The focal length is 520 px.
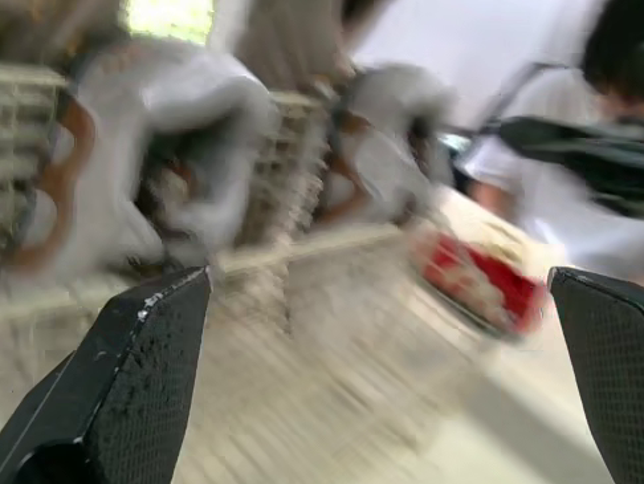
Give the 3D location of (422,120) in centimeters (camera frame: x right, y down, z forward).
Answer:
(5.1, -6.2, 26.4)

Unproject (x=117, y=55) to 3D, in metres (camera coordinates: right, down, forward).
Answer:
(-0.068, -0.062, 0.174)

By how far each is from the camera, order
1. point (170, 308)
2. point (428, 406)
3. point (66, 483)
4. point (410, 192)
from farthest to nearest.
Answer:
1. point (428, 406)
2. point (410, 192)
3. point (170, 308)
4. point (66, 483)

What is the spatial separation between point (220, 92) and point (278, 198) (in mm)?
140

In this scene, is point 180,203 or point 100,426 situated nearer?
point 100,426

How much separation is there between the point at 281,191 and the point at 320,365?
142 millimetres

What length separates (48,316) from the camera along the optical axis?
0.501ft

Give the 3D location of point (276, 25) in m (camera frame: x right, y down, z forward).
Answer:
(-0.023, -0.108, 0.262)

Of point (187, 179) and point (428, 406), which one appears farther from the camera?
point (428, 406)

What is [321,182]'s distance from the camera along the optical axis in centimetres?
27.3

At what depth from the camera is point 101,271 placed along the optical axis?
16.4 cm

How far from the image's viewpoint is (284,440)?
30.9 cm

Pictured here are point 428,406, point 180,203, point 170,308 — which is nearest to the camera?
point 170,308

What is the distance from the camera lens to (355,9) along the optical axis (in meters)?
0.285

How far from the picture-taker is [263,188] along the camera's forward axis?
29.5 centimetres

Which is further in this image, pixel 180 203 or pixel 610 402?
pixel 180 203

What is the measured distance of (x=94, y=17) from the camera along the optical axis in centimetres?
18.4

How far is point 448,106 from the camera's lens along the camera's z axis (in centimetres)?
26.9

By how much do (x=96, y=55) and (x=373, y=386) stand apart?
0.282m

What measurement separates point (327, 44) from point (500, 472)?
0.291m

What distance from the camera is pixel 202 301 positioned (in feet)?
0.316

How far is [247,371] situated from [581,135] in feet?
0.788

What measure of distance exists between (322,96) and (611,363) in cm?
22.4
